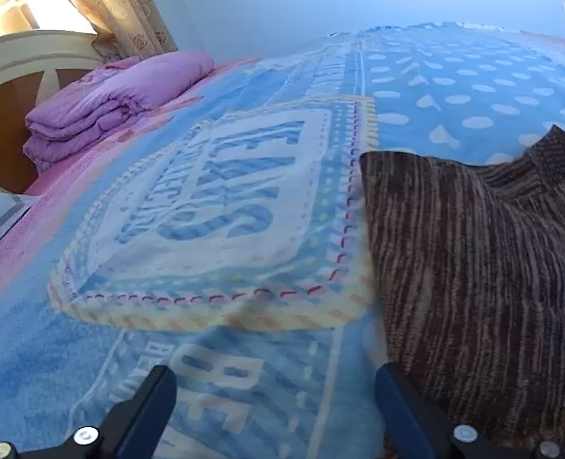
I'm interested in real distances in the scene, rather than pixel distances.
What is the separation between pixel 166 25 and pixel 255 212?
1.84 metres

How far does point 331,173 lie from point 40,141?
3.076ft

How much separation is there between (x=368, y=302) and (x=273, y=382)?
5.3 cm

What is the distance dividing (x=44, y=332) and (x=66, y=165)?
656 mm

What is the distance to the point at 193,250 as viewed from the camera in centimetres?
20.3

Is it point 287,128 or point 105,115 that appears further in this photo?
point 105,115

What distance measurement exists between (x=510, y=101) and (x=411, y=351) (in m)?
0.33

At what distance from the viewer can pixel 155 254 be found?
0.21 metres

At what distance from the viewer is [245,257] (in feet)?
0.60

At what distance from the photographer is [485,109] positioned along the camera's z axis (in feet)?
0.87

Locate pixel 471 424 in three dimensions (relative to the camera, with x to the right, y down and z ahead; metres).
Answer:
(0.062, 0.059, 0.076)

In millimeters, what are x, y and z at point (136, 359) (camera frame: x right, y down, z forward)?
(-75, 64, 143)

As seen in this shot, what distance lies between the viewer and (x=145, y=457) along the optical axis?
0.216 ft

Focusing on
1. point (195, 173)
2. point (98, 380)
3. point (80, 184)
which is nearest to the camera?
point (98, 380)

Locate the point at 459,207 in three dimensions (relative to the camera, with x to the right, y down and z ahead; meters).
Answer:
(0.090, -0.014, 0.149)

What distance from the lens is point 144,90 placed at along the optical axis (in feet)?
2.28

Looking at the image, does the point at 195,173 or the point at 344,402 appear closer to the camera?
the point at 344,402

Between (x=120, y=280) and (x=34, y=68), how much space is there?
1.09m

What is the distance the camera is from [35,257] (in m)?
0.29

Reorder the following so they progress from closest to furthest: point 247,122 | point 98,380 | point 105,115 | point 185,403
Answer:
point 185,403, point 98,380, point 247,122, point 105,115

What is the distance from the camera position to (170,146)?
0.40 meters

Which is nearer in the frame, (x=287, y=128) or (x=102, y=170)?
(x=287, y=128)

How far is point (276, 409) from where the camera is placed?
10.6cm
